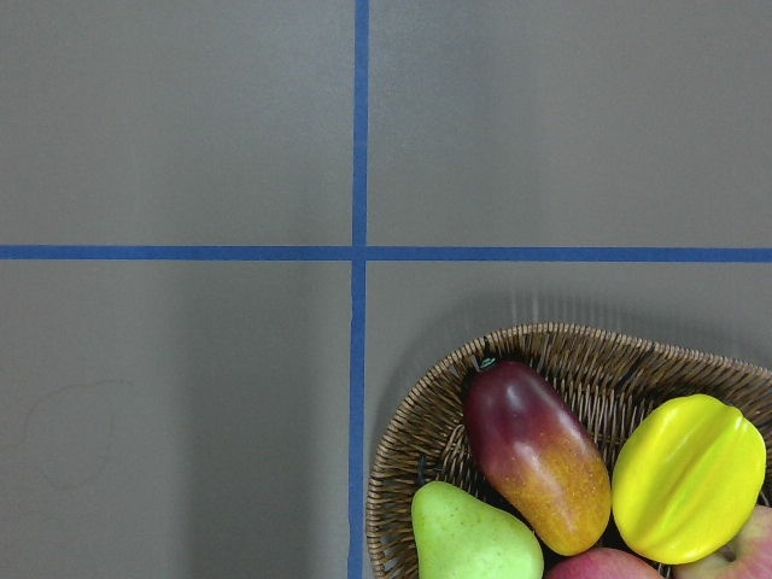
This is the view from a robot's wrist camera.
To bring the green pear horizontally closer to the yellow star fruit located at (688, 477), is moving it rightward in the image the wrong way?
no
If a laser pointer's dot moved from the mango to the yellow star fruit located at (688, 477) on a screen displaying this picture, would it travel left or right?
right
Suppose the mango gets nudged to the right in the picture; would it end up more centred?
no
